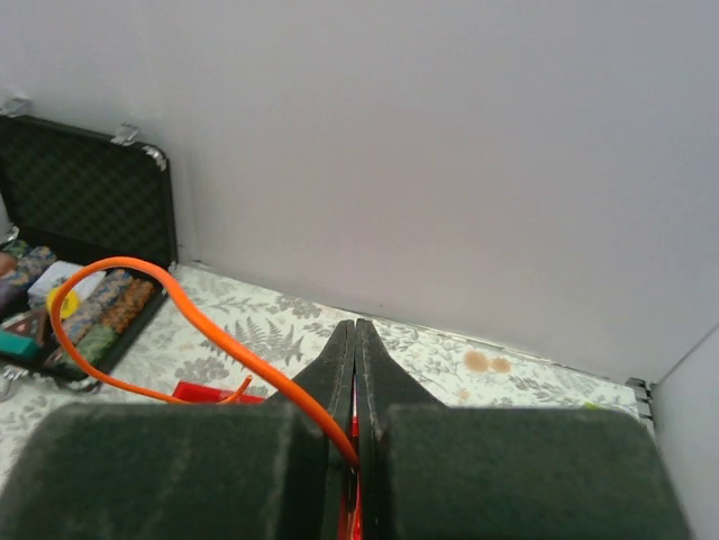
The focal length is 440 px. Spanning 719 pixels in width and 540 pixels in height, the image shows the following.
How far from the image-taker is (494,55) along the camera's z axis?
459mm

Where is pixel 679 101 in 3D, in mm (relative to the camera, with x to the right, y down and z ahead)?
(323, -175, 441)

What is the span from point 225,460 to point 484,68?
0.516 metres

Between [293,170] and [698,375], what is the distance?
63.9 cm

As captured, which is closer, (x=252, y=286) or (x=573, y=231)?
(x=573, y=231)

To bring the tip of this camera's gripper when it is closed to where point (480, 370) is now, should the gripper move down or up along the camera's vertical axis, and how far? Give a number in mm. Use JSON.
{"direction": "down", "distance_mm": 131}

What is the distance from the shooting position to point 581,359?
0.716m

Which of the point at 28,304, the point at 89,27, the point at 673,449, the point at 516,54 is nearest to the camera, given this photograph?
the point at 516,54

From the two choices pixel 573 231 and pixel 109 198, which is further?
pixel 109 198

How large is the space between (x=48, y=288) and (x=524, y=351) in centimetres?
76.3

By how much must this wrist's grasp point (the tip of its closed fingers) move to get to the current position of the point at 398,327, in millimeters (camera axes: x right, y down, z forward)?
(65, 69, 585)

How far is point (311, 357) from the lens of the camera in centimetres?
67.5

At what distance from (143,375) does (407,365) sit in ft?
1.269

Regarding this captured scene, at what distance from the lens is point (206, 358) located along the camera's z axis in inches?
25.79

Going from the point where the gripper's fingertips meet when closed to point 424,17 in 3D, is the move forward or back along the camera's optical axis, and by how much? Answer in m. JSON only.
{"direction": "forward", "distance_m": 0.303}

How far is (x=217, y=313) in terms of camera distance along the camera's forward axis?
0.716 m

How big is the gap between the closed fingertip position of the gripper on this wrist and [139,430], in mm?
117

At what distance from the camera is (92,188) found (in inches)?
26.36

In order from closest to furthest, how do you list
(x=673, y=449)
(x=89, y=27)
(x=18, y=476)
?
(x=18, y=476) → (x=89, y=27) → (x=673, y=449)

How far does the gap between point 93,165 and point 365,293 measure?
45.4 centimetres

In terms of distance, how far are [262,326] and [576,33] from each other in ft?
1.844

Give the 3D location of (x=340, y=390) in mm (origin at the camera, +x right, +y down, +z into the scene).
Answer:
(-4, 23, 87)

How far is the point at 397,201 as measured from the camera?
0.605 meters

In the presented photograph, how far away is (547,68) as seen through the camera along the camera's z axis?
17.84 inches

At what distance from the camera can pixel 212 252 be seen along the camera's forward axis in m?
0.764

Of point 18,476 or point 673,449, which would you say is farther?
point 673,449

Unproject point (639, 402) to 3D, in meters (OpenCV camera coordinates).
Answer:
(0.442, 0.201, 0.689)
